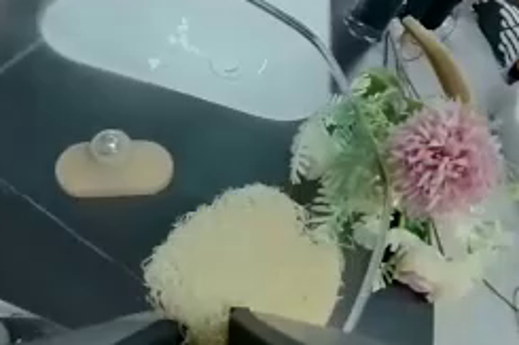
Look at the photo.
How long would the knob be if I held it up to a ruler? About 0.078 m.
